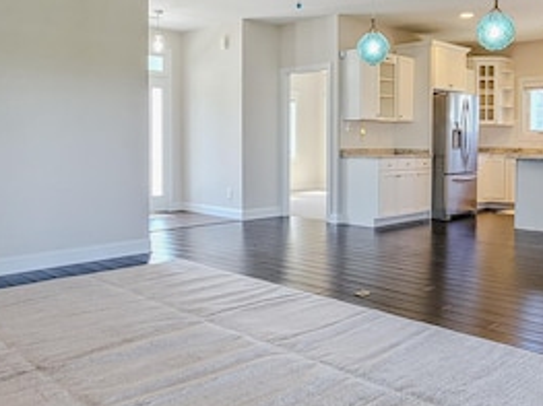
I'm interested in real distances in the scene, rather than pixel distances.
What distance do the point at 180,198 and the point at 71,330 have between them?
18.9 feet

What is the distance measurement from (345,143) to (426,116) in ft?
4.19

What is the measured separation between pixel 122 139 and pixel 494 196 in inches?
256

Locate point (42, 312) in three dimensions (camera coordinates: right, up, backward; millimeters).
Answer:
(-1446, -678, -3780)

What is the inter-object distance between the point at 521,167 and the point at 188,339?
533 centimetres

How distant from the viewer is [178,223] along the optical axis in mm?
7751

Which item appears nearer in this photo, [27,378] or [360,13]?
[27,378]

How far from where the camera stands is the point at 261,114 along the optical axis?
27.4 ft

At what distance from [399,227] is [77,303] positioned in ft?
15.5

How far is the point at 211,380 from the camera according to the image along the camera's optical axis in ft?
9.05

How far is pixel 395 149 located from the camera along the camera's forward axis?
843 centimetres

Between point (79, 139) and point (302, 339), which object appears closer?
point (302, 339)

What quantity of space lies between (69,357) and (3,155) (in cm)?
253

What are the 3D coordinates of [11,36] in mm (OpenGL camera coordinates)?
(-2167, 1403, -4834)

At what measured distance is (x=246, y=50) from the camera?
26.5 feet

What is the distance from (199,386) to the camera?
8.82ft

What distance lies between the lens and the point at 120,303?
13.0 feet

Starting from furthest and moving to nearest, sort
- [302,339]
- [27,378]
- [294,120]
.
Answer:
[294,120] > [302,339] > [27,378]

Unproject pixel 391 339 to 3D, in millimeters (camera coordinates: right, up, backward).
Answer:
(659, -740, -3317)

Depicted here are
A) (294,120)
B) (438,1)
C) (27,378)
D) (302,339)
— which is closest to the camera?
(27,378)

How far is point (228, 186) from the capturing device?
27.5 feet

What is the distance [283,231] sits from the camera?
7.20 m
